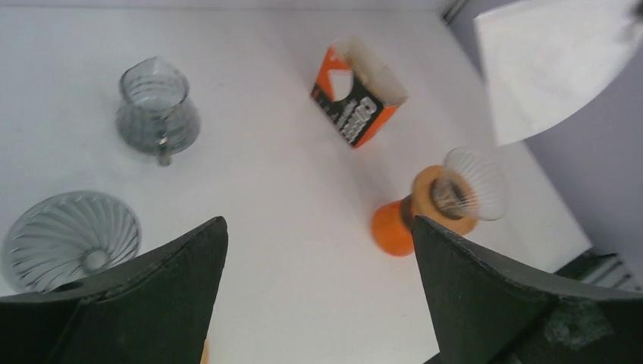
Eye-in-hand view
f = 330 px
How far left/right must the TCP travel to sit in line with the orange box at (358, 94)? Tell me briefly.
That's 5.7 cm right.
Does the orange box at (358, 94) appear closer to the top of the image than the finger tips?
Yes.
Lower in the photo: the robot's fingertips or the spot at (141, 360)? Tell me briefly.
In the photo, the spot at (141, 360) appears lower than the robot's fingertips.
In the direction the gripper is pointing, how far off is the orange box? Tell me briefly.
The orange box is 34.4 cm ahead.
